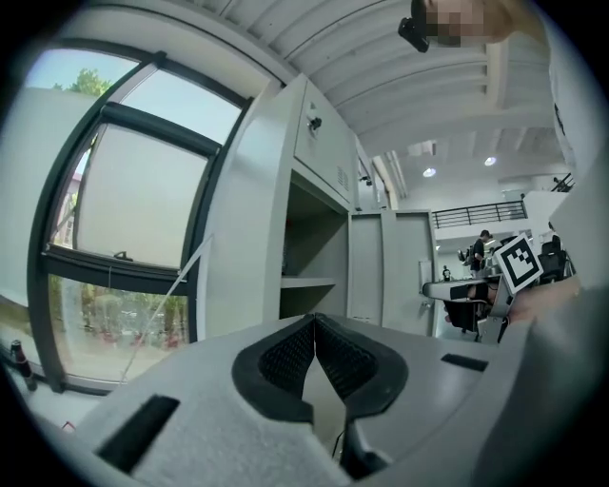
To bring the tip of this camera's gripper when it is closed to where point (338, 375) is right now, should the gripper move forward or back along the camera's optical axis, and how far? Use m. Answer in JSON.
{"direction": "back", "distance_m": 0.037}

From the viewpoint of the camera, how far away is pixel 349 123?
4.612 ft

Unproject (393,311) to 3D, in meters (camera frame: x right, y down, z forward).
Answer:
(0.234, 0.186, 0.338)

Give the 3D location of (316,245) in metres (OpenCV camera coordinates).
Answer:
(0.032, 0.009, 0.521)

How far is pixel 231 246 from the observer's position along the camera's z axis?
0.31 metres

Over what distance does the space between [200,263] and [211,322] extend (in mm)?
375

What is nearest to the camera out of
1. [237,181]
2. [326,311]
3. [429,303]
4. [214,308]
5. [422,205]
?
[429,303]

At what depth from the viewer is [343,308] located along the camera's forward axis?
40.6 cm

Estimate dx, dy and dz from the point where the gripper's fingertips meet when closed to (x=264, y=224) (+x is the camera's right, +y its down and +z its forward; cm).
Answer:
(-7.7, -8.3, 11.1)

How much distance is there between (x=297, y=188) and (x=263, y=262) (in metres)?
0.22

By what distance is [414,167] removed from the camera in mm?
4539

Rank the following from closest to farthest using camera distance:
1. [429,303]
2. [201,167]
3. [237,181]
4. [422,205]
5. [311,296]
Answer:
[429,303] → [237,181] → [311,296] → [201,167] → [422,205]

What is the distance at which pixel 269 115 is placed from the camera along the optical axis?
0.37m

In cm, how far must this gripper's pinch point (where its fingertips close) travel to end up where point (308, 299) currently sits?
41.5

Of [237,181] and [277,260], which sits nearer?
[277,260]

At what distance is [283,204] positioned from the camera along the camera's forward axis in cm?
23.4

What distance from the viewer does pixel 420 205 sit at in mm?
5162

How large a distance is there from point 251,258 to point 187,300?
0.67 m

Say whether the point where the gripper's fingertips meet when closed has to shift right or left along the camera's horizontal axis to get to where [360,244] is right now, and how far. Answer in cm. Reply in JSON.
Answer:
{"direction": "right", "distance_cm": 15.2}

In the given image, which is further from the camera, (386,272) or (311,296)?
(311,296)

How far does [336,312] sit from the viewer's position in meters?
0.42

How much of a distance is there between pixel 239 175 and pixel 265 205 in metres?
0.27

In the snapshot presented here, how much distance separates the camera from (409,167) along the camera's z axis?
462.2 centimetres

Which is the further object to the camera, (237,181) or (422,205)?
(422,205)

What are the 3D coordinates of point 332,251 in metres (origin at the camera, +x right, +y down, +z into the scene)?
(0.082, 0.027, 0.471)

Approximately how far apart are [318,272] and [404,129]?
5.999 feet

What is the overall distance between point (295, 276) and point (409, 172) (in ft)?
22.30
